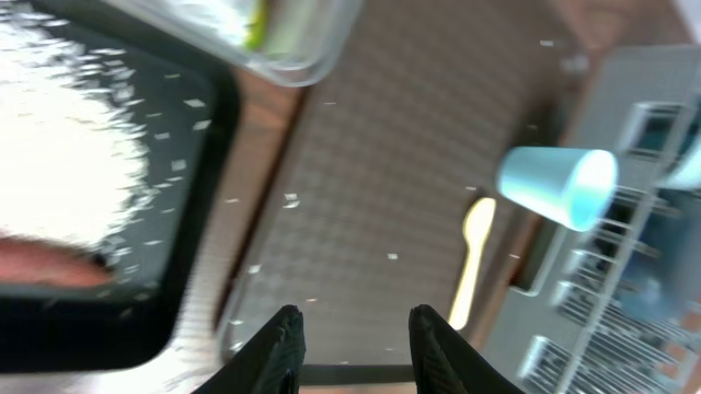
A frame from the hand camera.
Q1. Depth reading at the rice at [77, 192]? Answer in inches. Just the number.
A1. 7.8

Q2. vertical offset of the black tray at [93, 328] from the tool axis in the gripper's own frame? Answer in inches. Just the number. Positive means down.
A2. +3.9

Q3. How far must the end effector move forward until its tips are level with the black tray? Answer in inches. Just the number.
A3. 3.6

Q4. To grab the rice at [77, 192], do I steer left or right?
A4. left

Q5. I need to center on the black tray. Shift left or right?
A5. left

